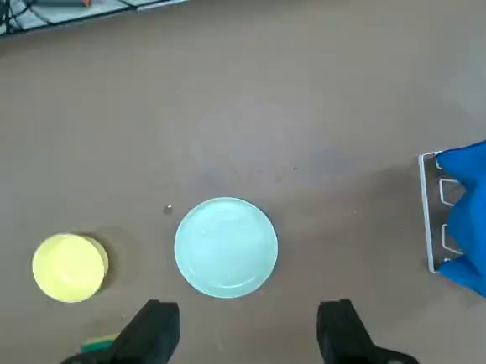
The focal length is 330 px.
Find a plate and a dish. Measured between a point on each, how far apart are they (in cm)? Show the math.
Plate: pixel (225, 247), depth ≈ 59.5 cm
Dish: pixel (70, 267), depth ≈ 58.3 cm
Offset in the image plane ≈ 28.3 cm
Depth offset = 59.5 - 58.3 = 1.2 cm
Straight-line distance = sqrt(offset in the image plane^2 + depth offset^2) = sqrt(28.3^2 + 1.2^2) = 28.3 cm
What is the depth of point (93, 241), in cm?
56.6
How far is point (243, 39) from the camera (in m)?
0.560
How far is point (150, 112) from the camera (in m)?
0.567
